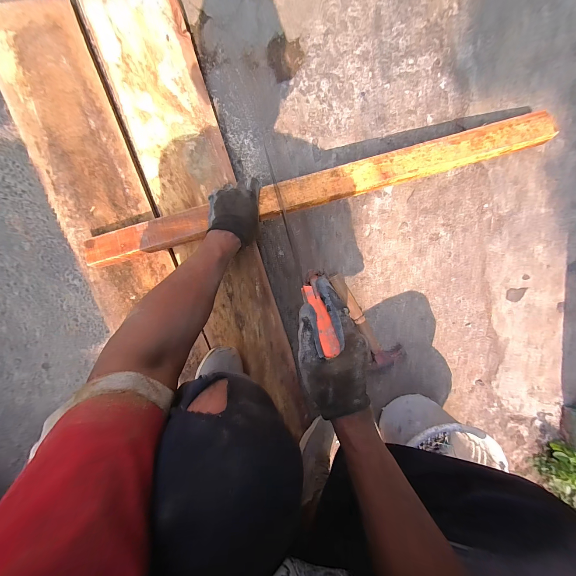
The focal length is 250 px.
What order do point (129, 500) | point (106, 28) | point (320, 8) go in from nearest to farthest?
point (129, 500) < point (106, 28) < point (320, 8)

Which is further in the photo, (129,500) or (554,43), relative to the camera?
(554,43)

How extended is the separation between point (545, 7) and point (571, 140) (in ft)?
0.812

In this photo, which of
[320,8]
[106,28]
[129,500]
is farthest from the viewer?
[320,8]

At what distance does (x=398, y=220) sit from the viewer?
58.2 cm

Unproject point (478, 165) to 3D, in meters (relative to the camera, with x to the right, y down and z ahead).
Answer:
(0.414, -0.267, 0.549)

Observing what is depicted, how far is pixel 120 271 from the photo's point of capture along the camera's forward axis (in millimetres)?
532

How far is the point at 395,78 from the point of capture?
0.527 meters

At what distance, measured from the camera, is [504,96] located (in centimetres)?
51.3

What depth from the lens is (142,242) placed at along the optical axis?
480 millimetres

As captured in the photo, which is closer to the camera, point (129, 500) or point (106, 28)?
point (129, 500)

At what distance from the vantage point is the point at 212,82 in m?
0.533

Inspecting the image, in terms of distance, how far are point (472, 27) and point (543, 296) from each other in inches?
23.01

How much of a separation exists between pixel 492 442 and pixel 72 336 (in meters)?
0.917

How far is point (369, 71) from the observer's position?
526mm

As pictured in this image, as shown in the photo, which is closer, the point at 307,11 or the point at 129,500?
the point at 129,500

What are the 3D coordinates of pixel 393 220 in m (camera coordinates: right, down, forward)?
(0.244, -0.155, 0.582)

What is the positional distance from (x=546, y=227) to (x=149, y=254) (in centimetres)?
85.8

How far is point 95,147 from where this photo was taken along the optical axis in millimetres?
496

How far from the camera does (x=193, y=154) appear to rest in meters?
0.513

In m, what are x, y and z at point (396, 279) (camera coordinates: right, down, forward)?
(0.263, -0.020, 0.609)

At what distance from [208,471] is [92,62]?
0.696 m

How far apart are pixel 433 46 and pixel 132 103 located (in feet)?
1.996
